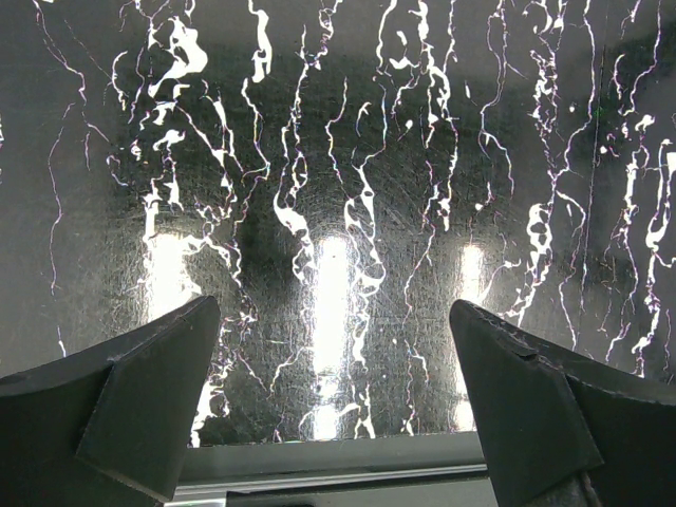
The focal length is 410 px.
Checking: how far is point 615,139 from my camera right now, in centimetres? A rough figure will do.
37 centimetres
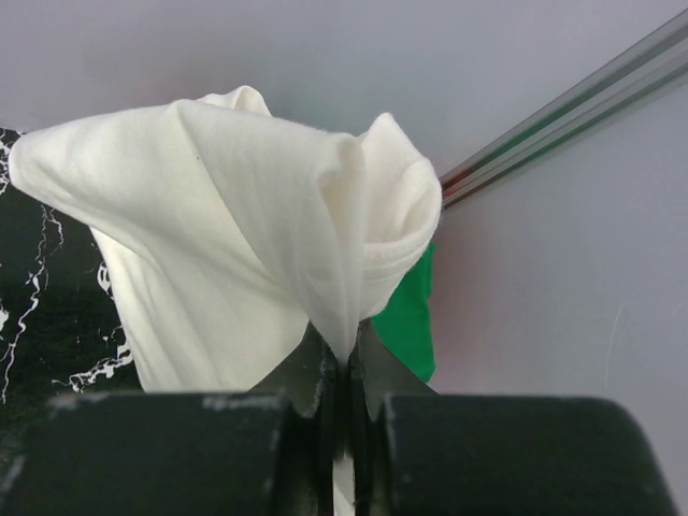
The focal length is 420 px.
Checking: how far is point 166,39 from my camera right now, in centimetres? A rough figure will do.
29 centimetres
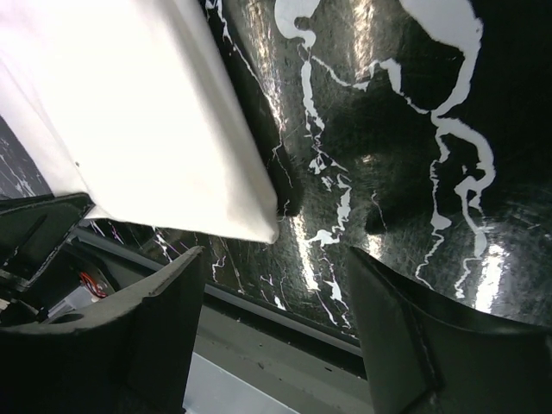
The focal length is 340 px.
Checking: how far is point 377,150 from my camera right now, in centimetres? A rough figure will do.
13 centimetres
